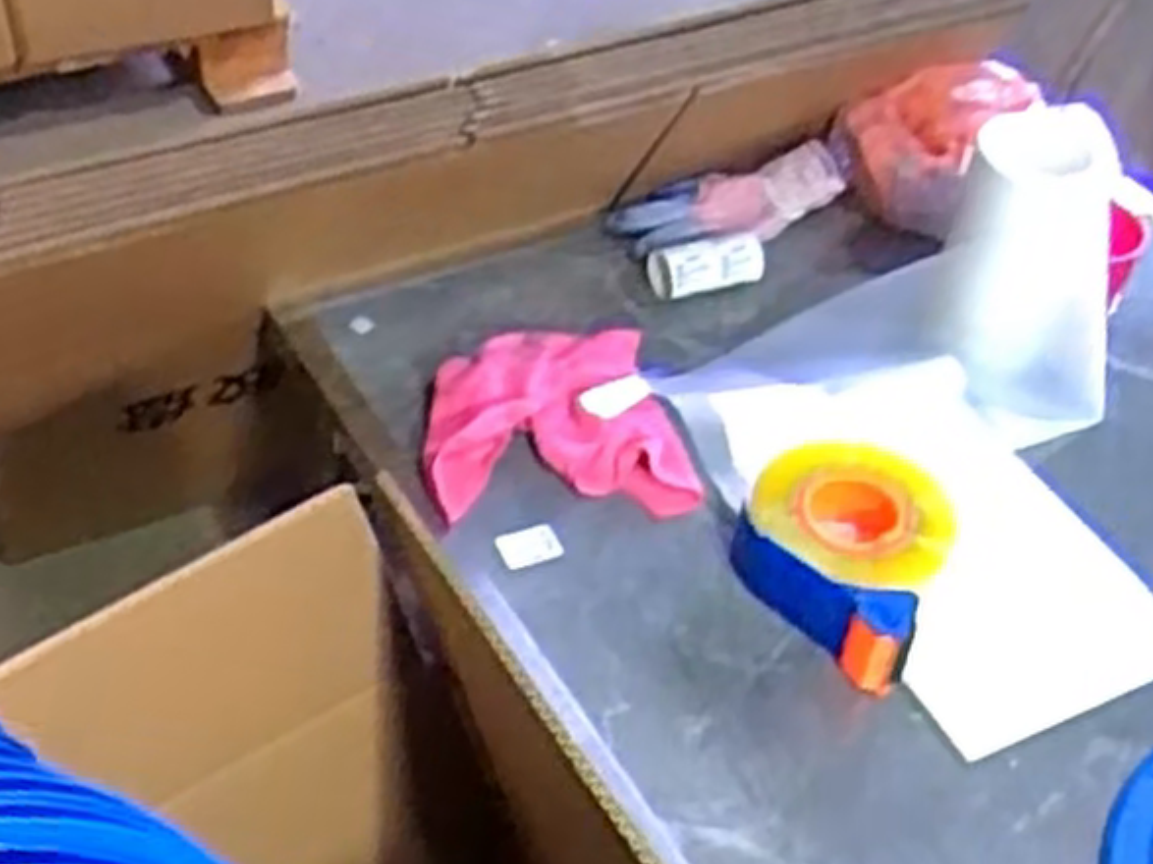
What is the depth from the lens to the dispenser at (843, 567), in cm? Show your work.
Opposite edges: (924, 468), (841, 672)
Real size across the view ≈ 15.3 cm
Size in the image = sqrt((924 - 841)^2 + (672 - 468)^2) = 220 px
Focal length ≈ 1480 px
Distance from the camera = focal length * real size / size in the image = 1480 * 15.3 / 220 = 102.9 cm
